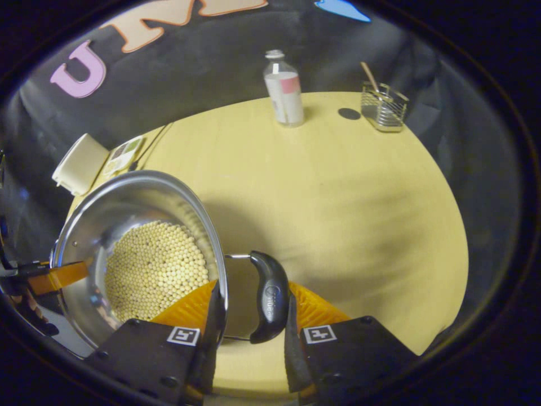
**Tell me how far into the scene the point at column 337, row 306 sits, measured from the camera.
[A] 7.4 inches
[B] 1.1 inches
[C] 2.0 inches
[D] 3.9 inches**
[A] 7.4 inches

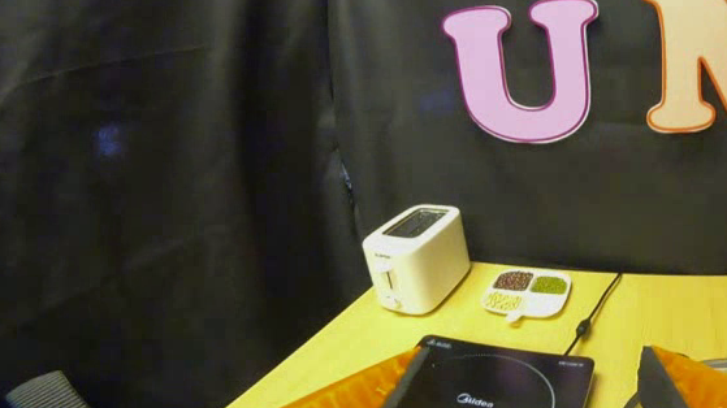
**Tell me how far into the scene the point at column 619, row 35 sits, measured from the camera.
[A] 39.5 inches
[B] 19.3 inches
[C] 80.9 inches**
[B] 19.3 inches

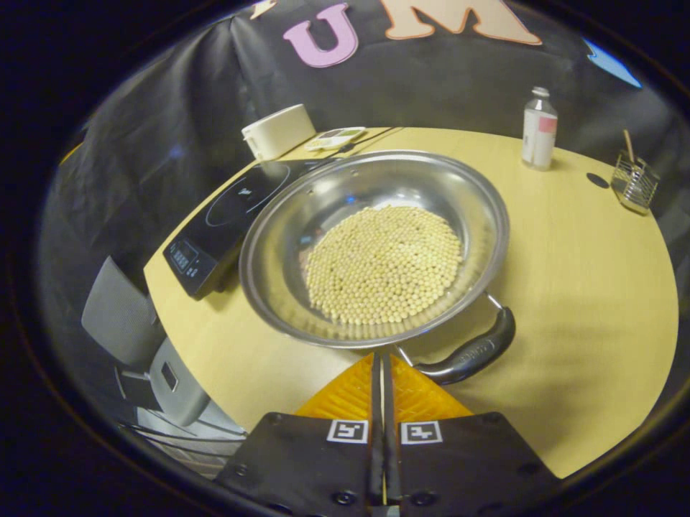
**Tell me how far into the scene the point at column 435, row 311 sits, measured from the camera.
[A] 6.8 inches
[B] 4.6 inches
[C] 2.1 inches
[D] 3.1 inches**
[A] 6.8 inches

